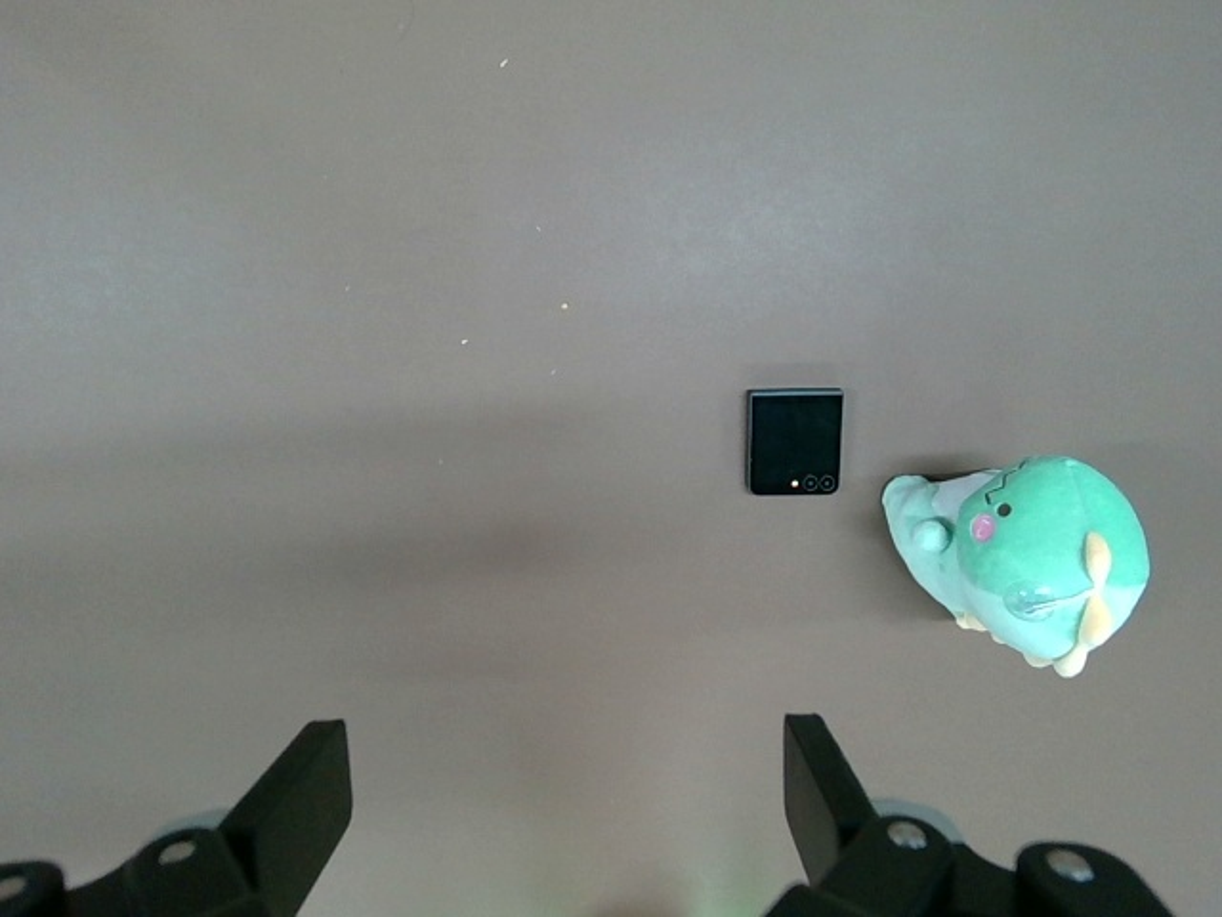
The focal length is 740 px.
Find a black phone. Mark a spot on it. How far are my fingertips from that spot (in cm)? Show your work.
Where the fingertips would meet: at (567, 730), depth ≈ 16.4 cm
Black phone: at (795, 425), depth ≈ 57.5 cm
Forward = object depth - fingertip depth = 57.5 - 16.4 = 41.1 cm
Right of the fingertips ≈ 15.0 cm
Down from the fingertips ≈ -8.8 cm
Distance = √(forward² + right² + down²) = √(41.1² + 15.0² + (-8.8)²) = 44.6 cm
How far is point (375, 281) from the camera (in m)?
0.570
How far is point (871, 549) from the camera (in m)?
0.603
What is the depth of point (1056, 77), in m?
0.528
